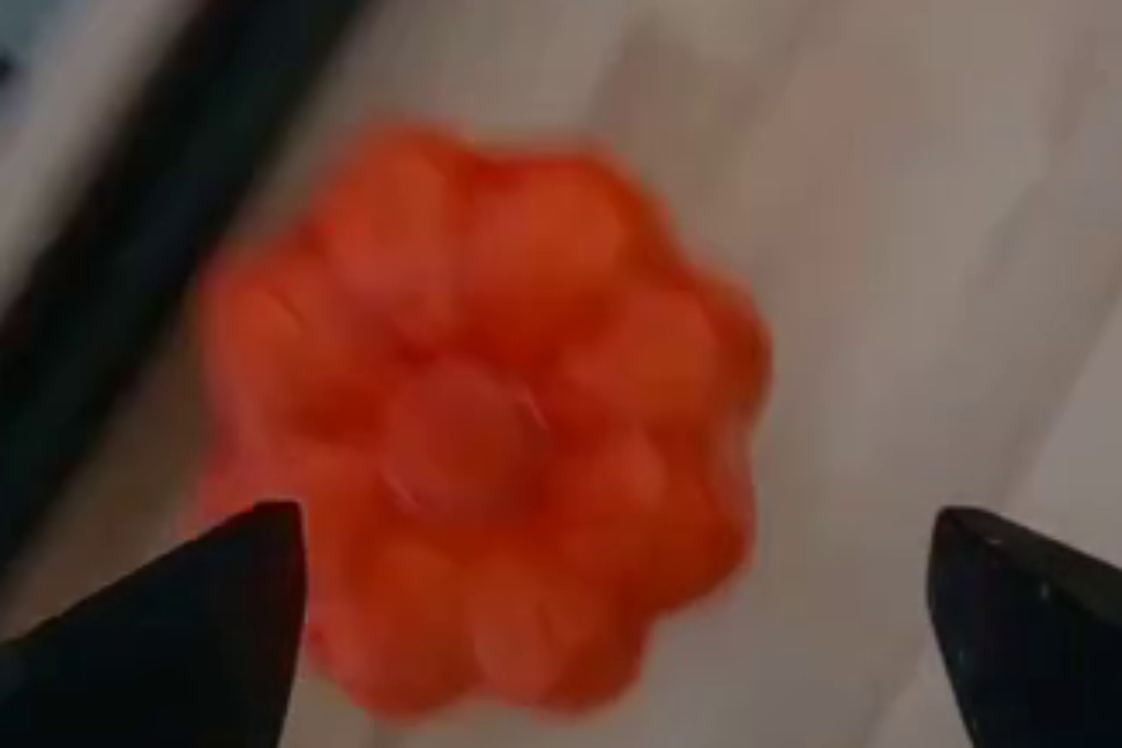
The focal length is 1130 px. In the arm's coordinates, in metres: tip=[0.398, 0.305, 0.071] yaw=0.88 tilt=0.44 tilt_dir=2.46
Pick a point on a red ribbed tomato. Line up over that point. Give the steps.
Red ribbed tomato: at (476, 413)
Going straight down, the gripper lands at: (621, 548)
Error right in the image ~ -0.018 m
Error up in the image ~ 0.017 m
Image right, in the arm's axes = (cos(yaw), sin(yaw)) = (cos(0.88), sin(0.88)) = (0.637, 0.771)
Image up, in the arm's axes = (-sin(yaw), cos(yaw)) = (-0.771, 0.637)
Move = error right * image right + error up * image up = -0.018 * (0.637, 0.771) + 0.017 * (-0.771, 0.637) = (-0.025, -0.003) m
New position = tip + move = (0.398, 0.305) + (-0.025, -0.003) = (0.373, 0.302) m
Distance to move = sqrt((-0.025)**2 + (-0.003)**2) = 0.025 m
Lined up to begin with (within 0.02 m)? 0.025 >= 0.02, so no
